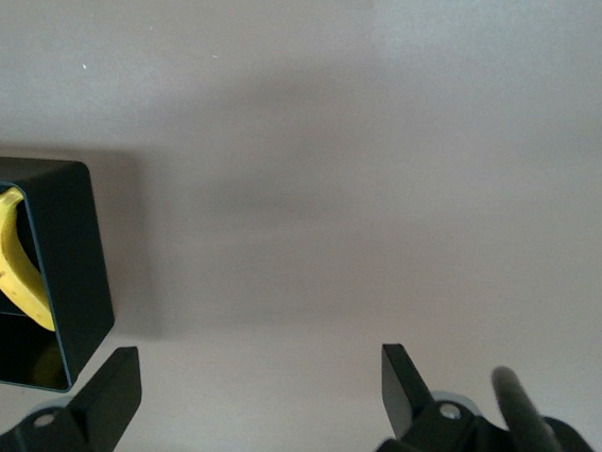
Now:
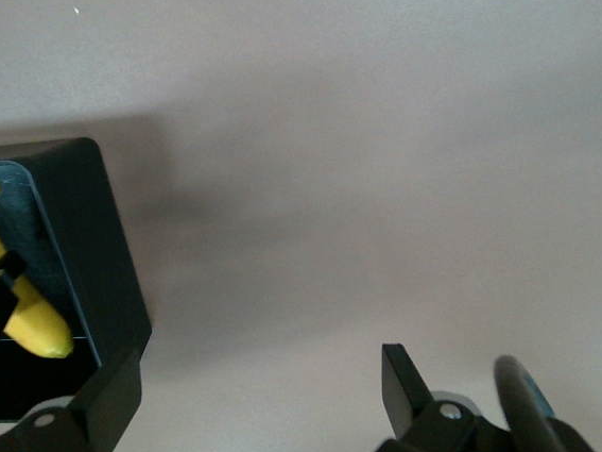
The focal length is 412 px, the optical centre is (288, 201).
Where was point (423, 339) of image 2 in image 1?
[334, 366]
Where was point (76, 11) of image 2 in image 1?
[84, 66]
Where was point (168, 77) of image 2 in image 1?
[148, 125]
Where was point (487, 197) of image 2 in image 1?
[393, 258]
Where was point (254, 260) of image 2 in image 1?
[202, 277]
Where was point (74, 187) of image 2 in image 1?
[61, 203]
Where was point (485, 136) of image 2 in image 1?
[393, 209]
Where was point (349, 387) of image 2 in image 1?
[271, 396]
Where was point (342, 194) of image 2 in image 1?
[276, 236]
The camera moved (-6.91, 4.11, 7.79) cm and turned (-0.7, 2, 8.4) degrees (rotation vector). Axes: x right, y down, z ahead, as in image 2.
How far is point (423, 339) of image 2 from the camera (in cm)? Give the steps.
In image 1: (334, 366)
Lens distortion: small
Without the rotation = (334, 366) rotated by (0.7, -2, -8.4) degrees = (342, 352)
Disparity in x = 342 - 423 = -81 px
Pixels from centre = 342 - 288 = 54 px
Depth = (focal length × move right - pixels from centre × move ahead) / disparity = (412 × (-6.91) - 54 × 7.79) / (-81) = (-2846.92 - 420.66) / (-81) = -3267.58 / (-81) = 40.3 cm
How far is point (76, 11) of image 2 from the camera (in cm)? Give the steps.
In image 1: (84, 66)
Lens distortion: small
Without the rotation = (84, 66) rotated by (0.7, -2, -8.4) degrees = (47, 91)
Disparity in y = 91 - 11 = 80 px
Pixels from centre = 91 - 201 = -110 px
Depth = (focal length × move down - pixels from centre × move ahead) / disparity = (412 × 4.11 - (-110) × 7.79) / 80 = (1693.32 - (-856.9)) / 80 = 2550.22 / 80 = 31.9 cm
